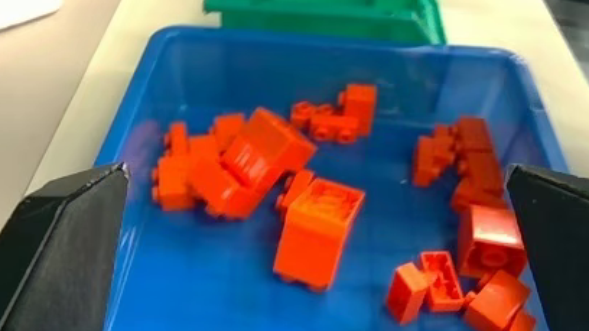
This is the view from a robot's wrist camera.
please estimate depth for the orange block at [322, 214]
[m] Looks like 0.280 m.
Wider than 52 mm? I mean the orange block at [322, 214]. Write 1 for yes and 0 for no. 0
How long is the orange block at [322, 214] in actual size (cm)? It comes to about 5.6 cm.
